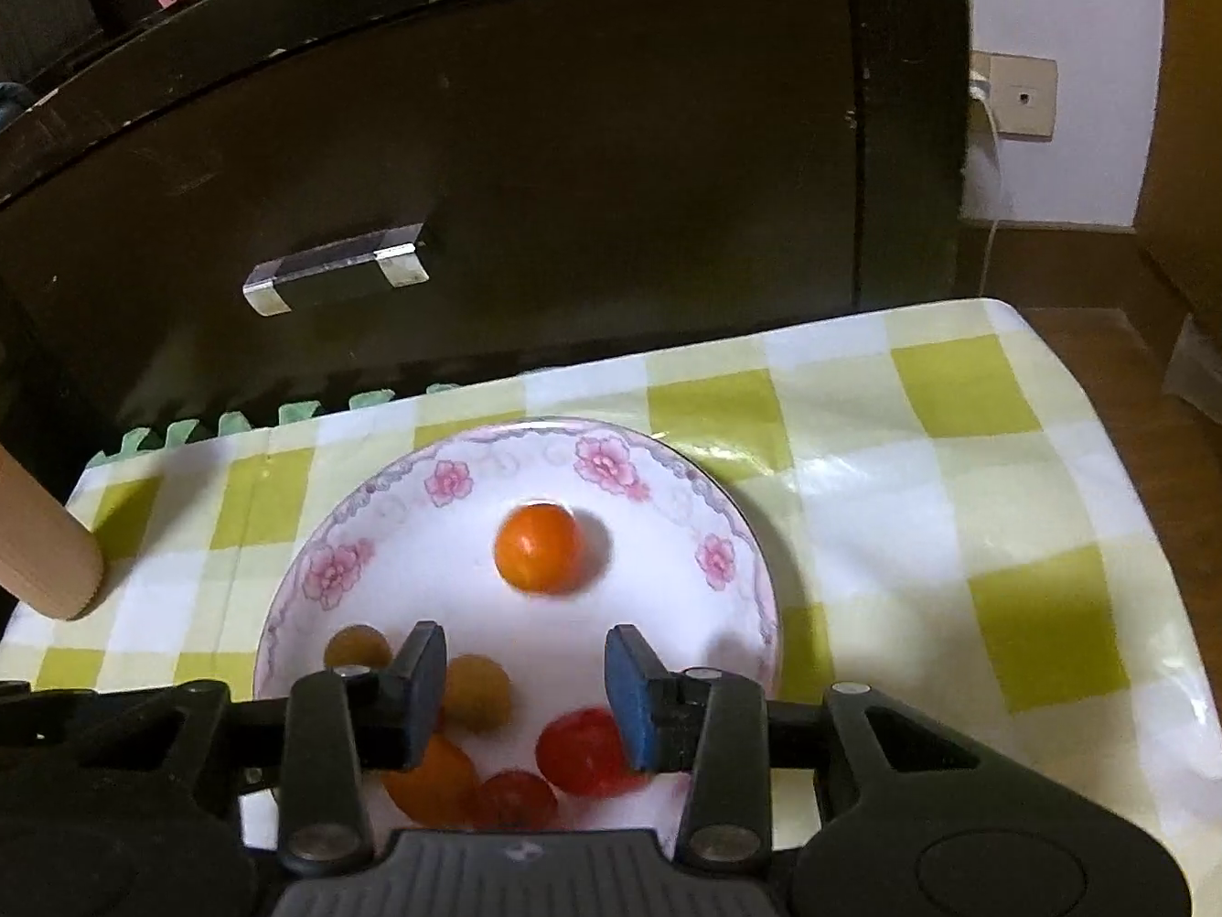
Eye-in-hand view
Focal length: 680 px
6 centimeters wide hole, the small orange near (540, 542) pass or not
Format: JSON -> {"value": true}
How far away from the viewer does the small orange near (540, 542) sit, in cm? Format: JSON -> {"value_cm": 23.6}
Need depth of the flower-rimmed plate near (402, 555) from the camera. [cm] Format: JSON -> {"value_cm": 27.1}
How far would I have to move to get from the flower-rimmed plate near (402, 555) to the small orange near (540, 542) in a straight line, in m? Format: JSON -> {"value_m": 0.065}
